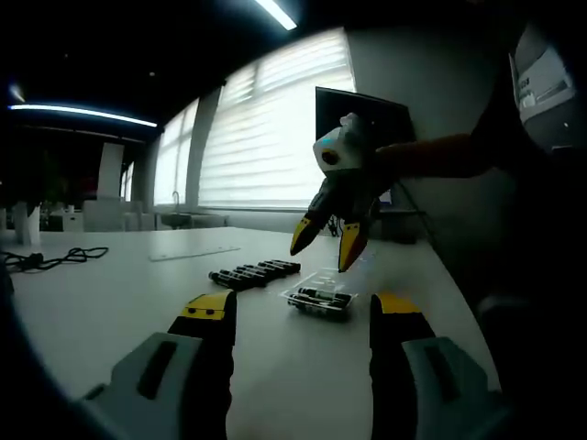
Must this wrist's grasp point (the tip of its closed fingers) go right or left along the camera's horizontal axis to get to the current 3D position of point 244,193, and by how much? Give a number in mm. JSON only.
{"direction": "left", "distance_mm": 545}

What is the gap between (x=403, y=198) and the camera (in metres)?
1.11

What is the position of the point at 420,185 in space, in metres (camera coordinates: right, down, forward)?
(0.778, -0.211, 1.076)

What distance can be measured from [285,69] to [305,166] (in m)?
1.15

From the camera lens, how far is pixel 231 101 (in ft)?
6.50

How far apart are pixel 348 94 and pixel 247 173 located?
47.74 inches

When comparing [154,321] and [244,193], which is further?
[244,193]

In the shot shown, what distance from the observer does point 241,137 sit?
1.86 m

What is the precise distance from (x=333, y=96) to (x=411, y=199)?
0.80 metres

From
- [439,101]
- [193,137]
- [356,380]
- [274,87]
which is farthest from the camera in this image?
[193,137]

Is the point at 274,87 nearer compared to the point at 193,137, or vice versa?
the point at 274,87

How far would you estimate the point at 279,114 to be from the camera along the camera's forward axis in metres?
1.61

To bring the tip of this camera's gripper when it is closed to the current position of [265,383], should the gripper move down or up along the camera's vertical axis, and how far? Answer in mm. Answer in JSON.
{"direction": "down", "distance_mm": 76}

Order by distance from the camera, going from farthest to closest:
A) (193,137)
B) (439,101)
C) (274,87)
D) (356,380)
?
1. (193,137)
2. (274,87)
3. (439,101)
4. (356,380)

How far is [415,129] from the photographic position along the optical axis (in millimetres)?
1065

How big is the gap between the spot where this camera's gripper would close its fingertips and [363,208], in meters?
0.16

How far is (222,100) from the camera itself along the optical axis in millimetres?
2084

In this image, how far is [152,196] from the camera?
3.33 m

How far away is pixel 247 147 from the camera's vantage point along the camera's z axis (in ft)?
5.95

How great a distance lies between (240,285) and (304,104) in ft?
5.33

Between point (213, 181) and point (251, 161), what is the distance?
659 mm

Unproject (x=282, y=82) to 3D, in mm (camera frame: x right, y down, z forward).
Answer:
(-174, -1342, 1589)

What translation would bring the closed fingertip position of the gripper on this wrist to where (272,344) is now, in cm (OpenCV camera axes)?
(-2.5, 7.6, 4.1)

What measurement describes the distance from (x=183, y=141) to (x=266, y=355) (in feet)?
11.13

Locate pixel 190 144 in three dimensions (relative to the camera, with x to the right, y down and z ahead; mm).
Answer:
(-1669, -1119, 2457)

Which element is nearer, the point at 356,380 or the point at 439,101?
the point at 356,380

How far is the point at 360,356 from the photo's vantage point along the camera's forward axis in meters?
0.14
